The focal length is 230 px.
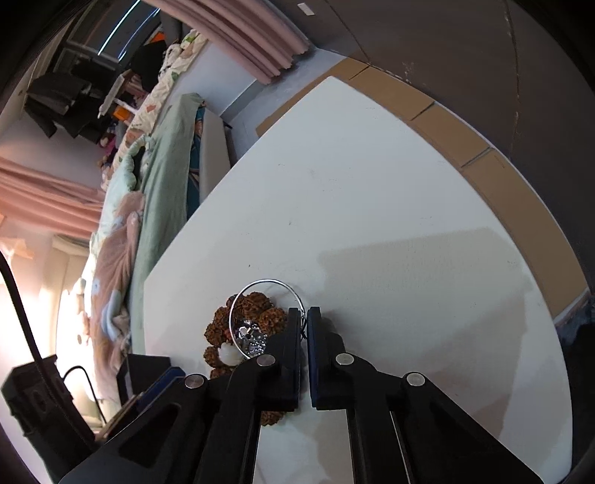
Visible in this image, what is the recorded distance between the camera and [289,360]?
8.1 centimetres

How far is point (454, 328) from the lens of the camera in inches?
3.05

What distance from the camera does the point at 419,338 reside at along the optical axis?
0.285 ft

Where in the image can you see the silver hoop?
[259, 288]

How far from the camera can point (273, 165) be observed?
0.195 metres

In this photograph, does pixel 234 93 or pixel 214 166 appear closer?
pixel 214 166

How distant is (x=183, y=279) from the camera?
24.7 centimetres

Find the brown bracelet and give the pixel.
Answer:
(256, 307)

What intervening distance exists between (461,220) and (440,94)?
28.22 inches

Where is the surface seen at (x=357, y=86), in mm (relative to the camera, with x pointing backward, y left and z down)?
(-799, -253, -670)

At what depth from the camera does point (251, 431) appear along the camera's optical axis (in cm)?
4.5

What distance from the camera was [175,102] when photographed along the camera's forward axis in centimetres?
110.7

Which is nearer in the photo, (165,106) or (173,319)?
(173,319)

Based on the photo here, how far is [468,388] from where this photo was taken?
2.47 inches

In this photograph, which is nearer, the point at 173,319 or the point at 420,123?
the point at 173,319

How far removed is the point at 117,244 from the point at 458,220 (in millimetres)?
750

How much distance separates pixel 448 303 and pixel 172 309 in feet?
0.926

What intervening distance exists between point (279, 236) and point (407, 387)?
12.7cm

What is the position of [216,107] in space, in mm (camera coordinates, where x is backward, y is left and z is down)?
(-1377, 578, -968)
